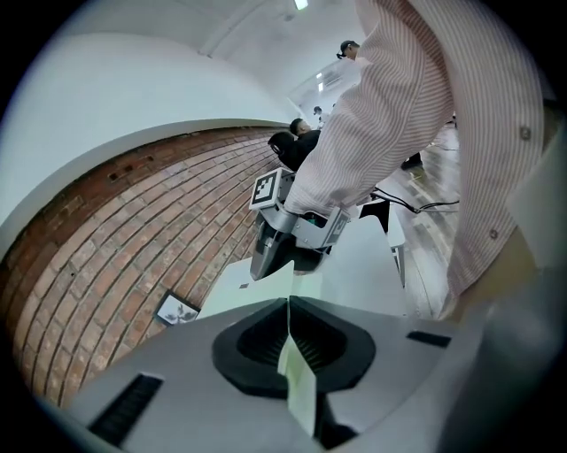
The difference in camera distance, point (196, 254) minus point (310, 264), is 26.6 centimetres.
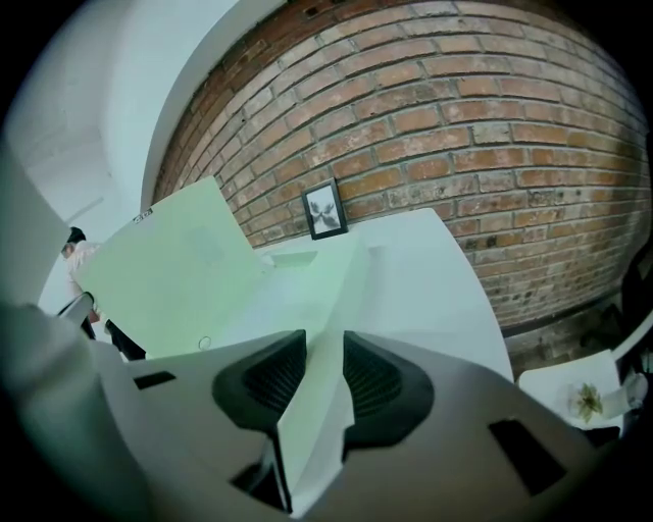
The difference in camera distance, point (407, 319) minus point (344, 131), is -16.3 centimetres.
